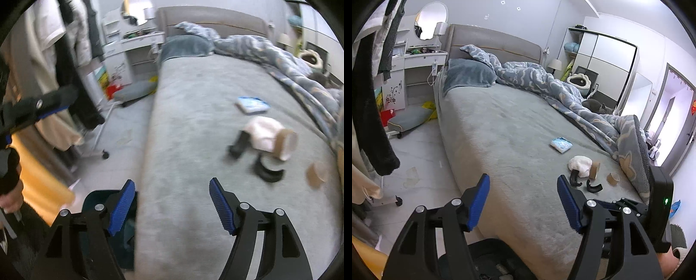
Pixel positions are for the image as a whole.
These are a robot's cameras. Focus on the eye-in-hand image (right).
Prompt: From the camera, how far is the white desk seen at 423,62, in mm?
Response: around 869 millimeters

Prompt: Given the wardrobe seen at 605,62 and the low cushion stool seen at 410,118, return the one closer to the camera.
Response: the low cushion stool

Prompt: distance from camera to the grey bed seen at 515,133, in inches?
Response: around 17.2 inches

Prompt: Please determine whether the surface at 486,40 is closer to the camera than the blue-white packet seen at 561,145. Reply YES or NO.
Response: NO

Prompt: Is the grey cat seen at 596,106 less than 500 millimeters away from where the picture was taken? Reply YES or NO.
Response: NO

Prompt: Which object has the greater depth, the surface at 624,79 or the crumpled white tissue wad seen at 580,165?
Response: the surface at 624,79

